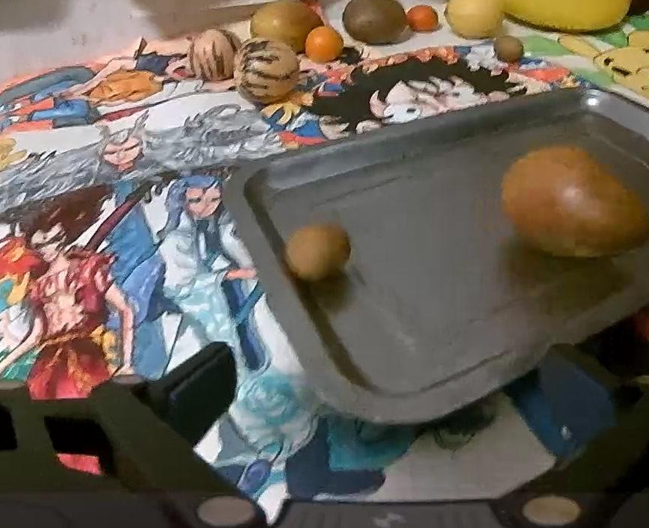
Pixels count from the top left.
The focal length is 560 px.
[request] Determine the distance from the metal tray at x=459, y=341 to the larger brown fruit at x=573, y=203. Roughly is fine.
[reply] approximately 8cm
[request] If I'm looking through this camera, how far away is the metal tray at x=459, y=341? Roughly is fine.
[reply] approximately 23cm
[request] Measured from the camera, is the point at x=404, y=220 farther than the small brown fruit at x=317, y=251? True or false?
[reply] true
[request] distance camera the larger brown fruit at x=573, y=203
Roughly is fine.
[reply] approximately 23cm
